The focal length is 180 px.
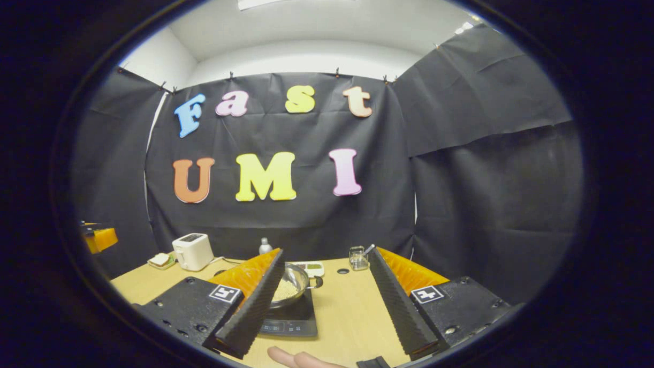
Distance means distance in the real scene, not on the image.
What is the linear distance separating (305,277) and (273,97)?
47.33 inches

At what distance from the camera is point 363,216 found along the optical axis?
97.8 centimetres

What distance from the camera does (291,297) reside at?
1.057 feet

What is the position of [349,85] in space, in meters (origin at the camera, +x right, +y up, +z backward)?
(0.176, 0.865, -1.122)

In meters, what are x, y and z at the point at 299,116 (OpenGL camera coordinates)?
(-0.180, 0.500, -1.036)

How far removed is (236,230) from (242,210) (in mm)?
142

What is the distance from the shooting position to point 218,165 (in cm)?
89.0

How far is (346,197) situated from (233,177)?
0.687 meters

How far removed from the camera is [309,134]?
102.7 centimetres

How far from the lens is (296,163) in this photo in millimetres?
990

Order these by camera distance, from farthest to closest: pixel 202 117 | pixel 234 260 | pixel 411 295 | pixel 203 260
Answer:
pixel 202 117
pixel 234 260
pixel 203 260
pixel 411 295

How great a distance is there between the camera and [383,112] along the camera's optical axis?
41.96 inches

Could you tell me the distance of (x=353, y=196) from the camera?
989mm

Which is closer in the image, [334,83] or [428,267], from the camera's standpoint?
[428,267]

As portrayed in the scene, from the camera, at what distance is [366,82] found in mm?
1139

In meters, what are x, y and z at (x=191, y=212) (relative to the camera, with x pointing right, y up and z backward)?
(-0.846, -0.202, -0.810)

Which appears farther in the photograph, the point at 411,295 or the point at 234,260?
the point at 234,260

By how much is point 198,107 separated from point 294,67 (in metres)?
0.839

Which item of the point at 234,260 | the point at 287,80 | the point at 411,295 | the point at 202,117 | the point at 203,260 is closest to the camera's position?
the point at 411,295

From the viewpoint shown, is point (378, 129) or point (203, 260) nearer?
point (203, 260)

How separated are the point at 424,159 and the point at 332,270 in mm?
838

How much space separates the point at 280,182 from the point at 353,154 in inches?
18.60

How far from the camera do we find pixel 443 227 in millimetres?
738
